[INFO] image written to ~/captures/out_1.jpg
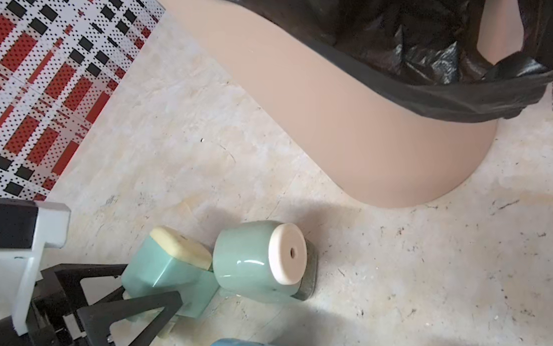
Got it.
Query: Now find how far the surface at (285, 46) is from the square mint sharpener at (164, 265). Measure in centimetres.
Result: 24.5 cm
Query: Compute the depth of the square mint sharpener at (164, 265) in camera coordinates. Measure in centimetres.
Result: 33.9 cm
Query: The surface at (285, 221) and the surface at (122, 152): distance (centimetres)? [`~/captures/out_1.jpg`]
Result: 37.7 cm
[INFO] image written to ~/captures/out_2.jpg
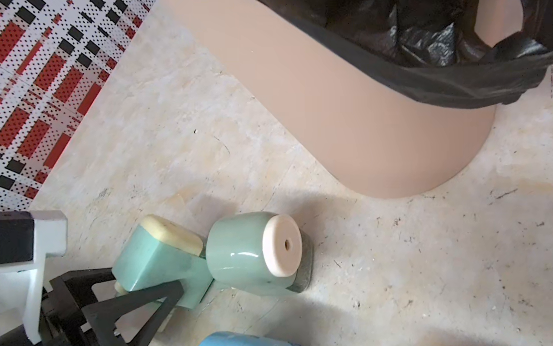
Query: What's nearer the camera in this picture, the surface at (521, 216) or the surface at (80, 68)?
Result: The surface at (521, 216)
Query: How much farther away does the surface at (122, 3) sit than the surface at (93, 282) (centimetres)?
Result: 46.9 cm
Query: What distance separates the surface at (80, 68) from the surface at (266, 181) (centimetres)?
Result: 55.6 cm
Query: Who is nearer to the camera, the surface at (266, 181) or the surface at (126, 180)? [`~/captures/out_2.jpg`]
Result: The surface at (266, 181)
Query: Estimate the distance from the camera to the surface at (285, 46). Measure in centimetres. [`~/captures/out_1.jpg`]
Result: 17.0 cm
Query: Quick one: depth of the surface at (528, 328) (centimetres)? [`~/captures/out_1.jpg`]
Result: 21.7 cm
